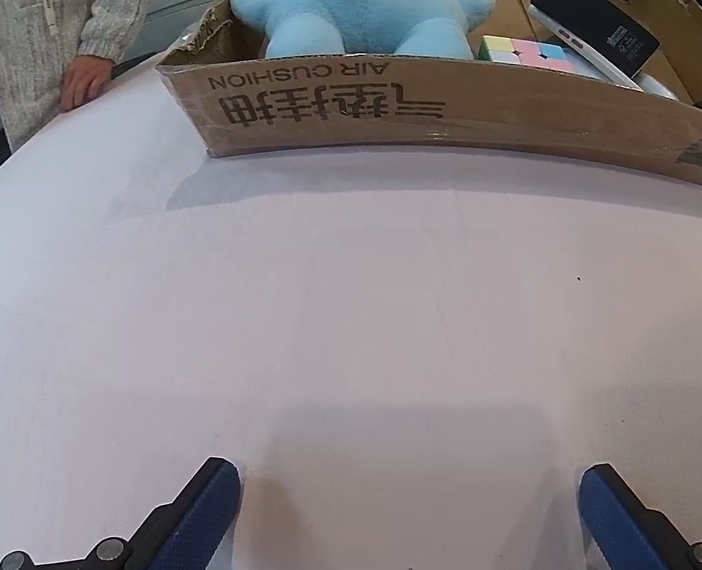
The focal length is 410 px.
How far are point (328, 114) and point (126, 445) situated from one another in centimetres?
18.8

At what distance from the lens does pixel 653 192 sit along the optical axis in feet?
0.638

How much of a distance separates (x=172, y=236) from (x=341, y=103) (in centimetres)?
11.1

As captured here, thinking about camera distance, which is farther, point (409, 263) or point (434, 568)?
point (409, 263)

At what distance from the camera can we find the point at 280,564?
9.7 cm

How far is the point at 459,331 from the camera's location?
0.136 metres

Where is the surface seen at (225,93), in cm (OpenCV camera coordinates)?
(-7.0, -10.6, 19.7)

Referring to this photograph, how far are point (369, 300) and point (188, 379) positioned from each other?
0.238ft

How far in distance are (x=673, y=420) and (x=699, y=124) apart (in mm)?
186

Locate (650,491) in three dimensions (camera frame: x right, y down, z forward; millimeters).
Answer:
(91, 61, 87)

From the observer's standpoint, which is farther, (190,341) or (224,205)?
(224,205)

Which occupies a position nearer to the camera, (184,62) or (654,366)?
(654,366)

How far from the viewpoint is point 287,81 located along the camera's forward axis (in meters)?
0.192

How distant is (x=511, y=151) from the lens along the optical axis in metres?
0.225

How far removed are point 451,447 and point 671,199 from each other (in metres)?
0.213

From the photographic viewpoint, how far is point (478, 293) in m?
0.146

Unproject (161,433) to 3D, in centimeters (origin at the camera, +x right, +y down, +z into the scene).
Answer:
(-6.9, 4.9, 12.6)

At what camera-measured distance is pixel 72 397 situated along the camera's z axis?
0.140 meters

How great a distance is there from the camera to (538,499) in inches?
3.84

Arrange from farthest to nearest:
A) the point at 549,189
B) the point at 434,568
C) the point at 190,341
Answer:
1. the point at 549,189
2. the point at 190,341
3. the point at 434,568

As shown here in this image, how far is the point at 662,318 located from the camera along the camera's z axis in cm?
12.7

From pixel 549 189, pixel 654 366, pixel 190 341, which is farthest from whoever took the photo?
pixel 549 189

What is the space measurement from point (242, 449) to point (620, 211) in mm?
208
